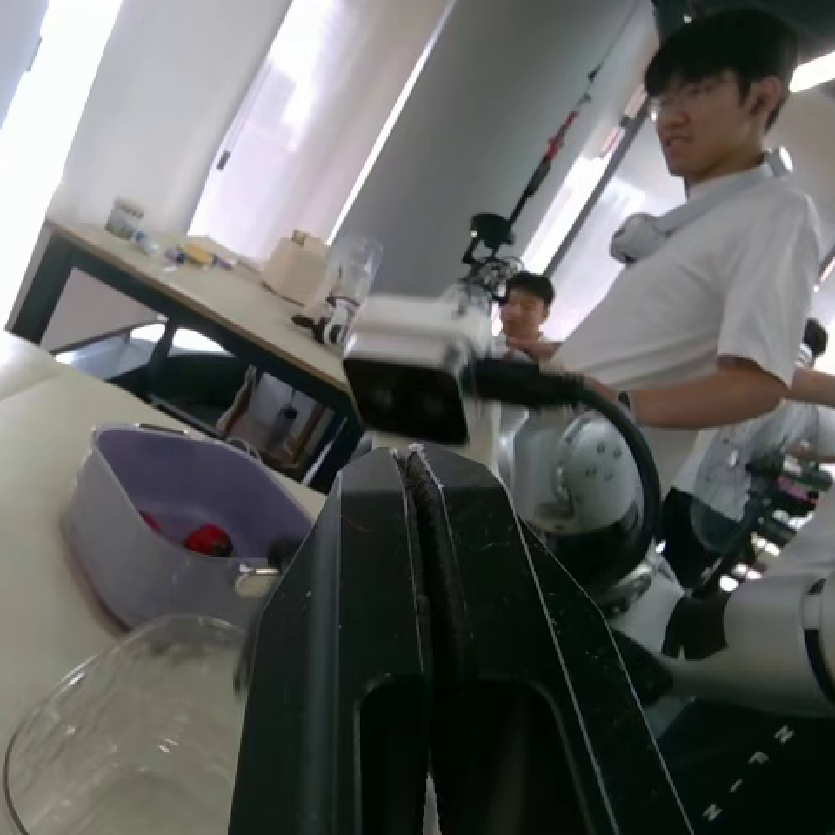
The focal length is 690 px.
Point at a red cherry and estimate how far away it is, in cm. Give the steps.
Position in the image: (209, 540)
Endpoints: (187, 536), (230, 543)
Size in the image = √((230 − 187)² + (543 − 536)²) = 44 px
Actual size ≈ 3.1 cm
Depth = focal length × actual size ÷ size in the image = 690 × 3.1 ÷ 44 = 48.6 cm
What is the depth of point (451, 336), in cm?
21.0
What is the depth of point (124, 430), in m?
0.469
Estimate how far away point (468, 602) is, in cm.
6.2
